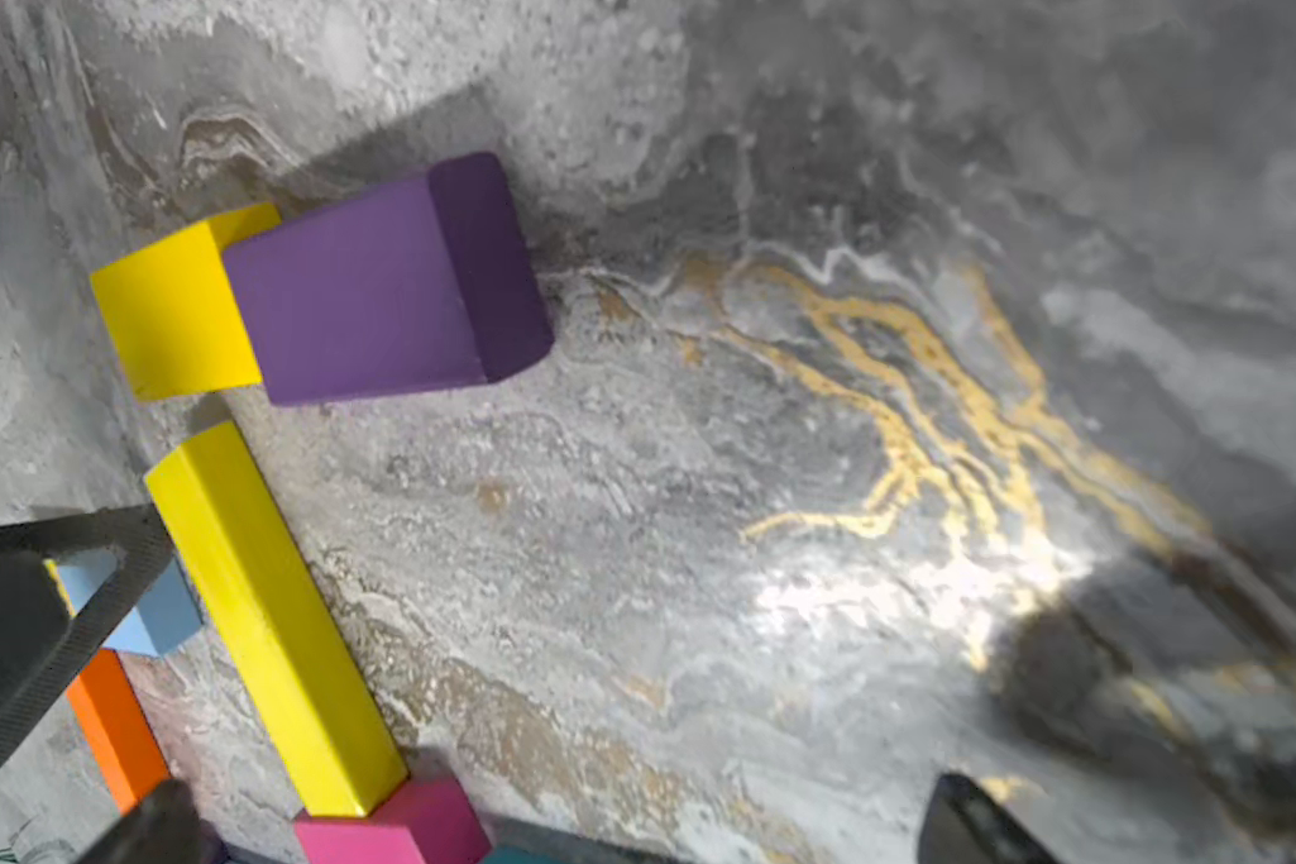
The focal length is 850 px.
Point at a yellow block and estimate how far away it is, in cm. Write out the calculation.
Location: (214, 501)
Edges: (183, 445), (367, 812)
Apparent span = sqrt((367 - 183)^2 + (812 - 445)^2) = 411 px
Actual span ≈ 8.8 cm
Distance from the camera = focal length * actual span / apparent span = 850 * 8.8 / 411 = 18.2 cm
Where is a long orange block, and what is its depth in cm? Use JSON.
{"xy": [104, 701], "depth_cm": 31.8}
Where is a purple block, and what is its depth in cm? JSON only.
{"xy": [391, 290], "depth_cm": 12.8}
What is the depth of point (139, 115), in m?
0.190
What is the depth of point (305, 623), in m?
0.196
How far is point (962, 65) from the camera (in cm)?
8.6
